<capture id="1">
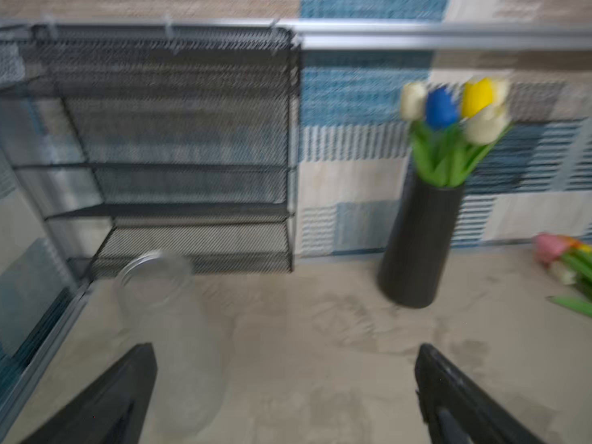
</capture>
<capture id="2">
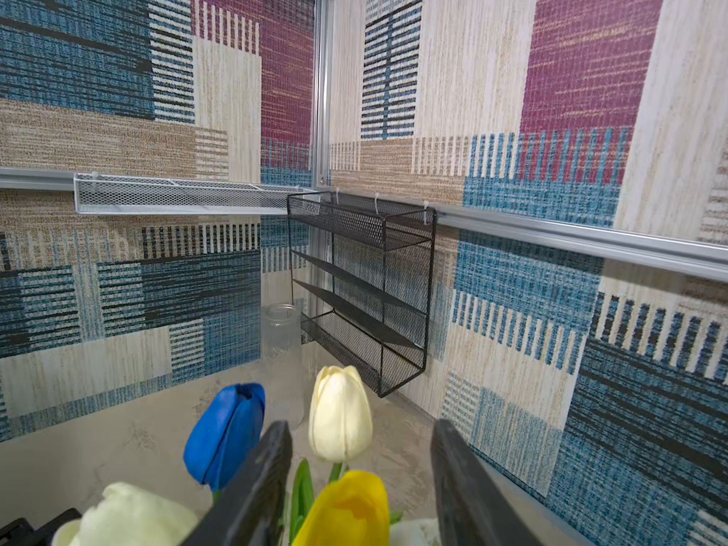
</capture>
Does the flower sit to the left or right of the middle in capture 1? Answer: Right
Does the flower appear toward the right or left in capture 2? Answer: Left
